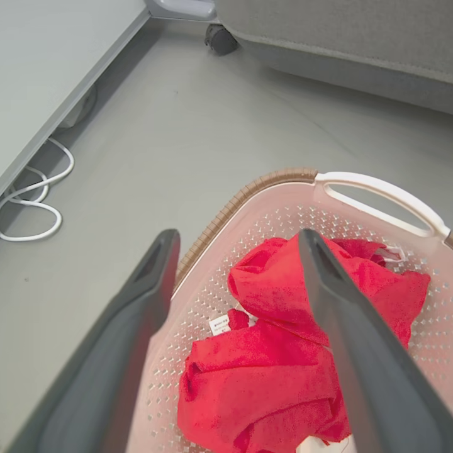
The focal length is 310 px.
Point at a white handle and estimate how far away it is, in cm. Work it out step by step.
Location: (341, 178)
Opposite edges: (324, 173), (449, 230)
Size in the image = √((449 - 324)² + (230 - 173)²) = 137 px
Physical size ≈ 10.8 cm
Depth = focal length · physical size / size in the image = 310 · 10.8 / 137 = 24.4 cm
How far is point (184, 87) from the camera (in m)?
0.599
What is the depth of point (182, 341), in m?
0.313
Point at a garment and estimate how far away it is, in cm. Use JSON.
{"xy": [261, 400], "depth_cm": 24.7}
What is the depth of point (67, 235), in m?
0.511
